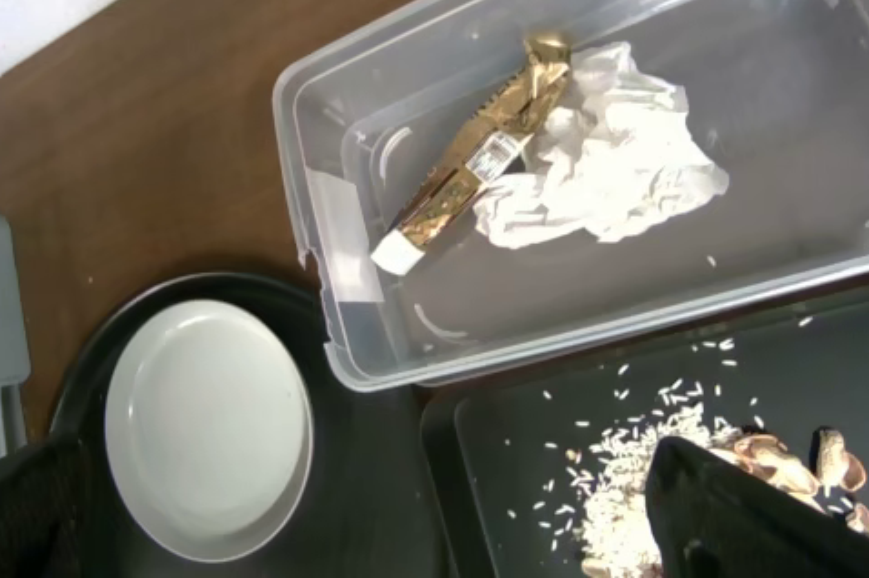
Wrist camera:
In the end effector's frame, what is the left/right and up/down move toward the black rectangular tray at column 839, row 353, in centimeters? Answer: Right: 24.2 centimetres; down: 10.1 centimetres.
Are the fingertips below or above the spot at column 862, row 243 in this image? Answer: Below.
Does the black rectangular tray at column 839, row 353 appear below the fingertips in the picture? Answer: No.
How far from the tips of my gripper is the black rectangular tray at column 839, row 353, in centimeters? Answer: 31.8 centimetres.
